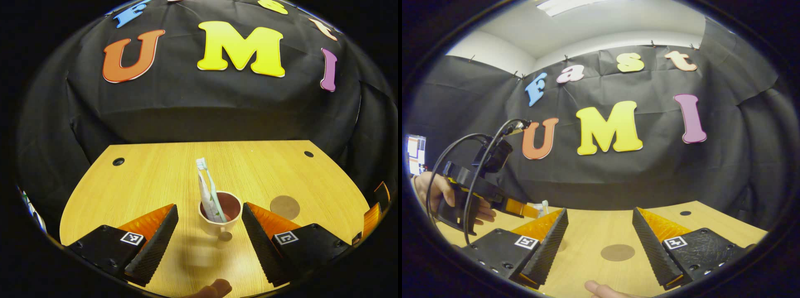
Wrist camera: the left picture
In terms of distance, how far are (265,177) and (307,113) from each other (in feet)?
1.392

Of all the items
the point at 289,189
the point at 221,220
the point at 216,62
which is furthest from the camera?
the point at 216,62

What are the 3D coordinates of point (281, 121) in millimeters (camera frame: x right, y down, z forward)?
(349, -140, 472)

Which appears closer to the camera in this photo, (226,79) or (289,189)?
(289,189)

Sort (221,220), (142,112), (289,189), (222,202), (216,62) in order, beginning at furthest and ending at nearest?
(142,112) > (216,62) > (289,189) > (222,202) > (221,220)

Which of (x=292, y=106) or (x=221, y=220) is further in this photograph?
(x=292, y=106)

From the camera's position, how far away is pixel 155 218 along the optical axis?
4.15 inches

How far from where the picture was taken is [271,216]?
0.312 feet

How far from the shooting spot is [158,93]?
1.368 feet

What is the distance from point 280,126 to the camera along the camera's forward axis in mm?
488

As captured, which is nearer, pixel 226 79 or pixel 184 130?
pixel 226 79

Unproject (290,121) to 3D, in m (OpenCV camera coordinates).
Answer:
(0.399, -0.144, 0.472)

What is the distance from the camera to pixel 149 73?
0.383 meters

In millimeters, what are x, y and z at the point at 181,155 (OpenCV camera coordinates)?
(-63, 27, 468)

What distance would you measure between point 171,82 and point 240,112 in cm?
27.9

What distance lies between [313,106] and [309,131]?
0.520ft

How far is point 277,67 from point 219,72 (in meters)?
0.237

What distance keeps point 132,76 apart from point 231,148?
506 mm

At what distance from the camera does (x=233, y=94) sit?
418 millimetres

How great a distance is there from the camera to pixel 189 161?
0.439 meters

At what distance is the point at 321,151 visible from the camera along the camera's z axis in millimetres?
462

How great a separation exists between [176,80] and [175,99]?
8.0cm

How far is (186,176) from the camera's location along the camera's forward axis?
37.5cm
